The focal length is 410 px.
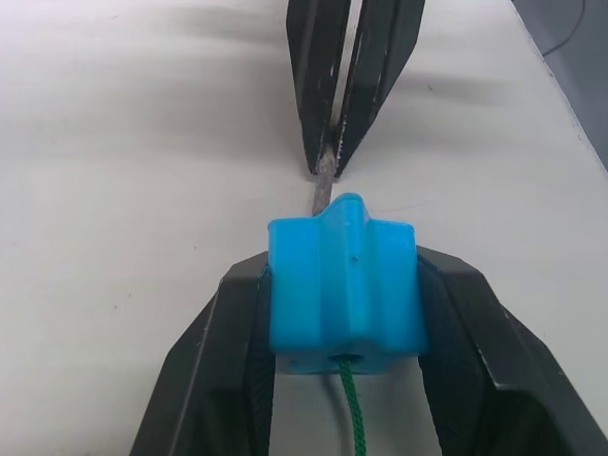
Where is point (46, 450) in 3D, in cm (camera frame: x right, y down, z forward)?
(-5.1, 4.4, 8.0)

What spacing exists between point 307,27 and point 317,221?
52 millimetres

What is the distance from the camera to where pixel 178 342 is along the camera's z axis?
6.7 centimetres

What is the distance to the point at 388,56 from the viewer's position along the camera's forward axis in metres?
0.101

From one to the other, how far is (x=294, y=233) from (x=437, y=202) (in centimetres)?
4.9

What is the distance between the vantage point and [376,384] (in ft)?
0.297

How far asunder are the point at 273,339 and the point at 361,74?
0.068 metres

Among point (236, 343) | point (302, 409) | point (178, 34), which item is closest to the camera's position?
point (236, 343)

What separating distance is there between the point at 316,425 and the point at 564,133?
4.91 inches

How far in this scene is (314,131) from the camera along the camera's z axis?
0.109 meters

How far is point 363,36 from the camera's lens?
0.100 m

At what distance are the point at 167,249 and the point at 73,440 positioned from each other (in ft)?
0.148

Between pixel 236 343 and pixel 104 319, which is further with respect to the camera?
pixel 104 319

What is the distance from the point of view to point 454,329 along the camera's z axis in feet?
0.216

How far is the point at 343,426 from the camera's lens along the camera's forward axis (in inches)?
3.39

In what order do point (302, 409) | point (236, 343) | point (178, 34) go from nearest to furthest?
point (236, 343), point (302, 409), point (178, 34)

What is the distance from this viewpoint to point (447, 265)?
78 mm

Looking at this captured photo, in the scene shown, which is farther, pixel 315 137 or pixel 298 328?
pixel 315 137

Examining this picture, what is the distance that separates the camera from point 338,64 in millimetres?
104

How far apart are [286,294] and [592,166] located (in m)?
0.114

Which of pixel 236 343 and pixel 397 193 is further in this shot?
pixel 397 193

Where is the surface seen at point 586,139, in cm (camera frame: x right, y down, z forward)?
(9.8, -3.1, 13.9)

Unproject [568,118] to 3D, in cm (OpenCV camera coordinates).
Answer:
(9.3, -3.9, 14.1)
